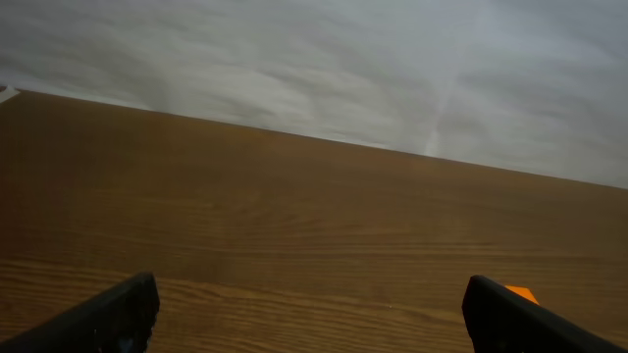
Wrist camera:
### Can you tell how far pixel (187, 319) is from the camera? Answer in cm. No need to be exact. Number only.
28

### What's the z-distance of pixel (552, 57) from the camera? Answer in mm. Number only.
560

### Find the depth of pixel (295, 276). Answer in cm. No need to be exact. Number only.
33

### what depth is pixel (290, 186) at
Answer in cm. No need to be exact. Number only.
48

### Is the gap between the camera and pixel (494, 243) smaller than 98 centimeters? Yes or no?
Yes

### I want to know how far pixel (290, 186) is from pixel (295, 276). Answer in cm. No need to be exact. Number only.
17

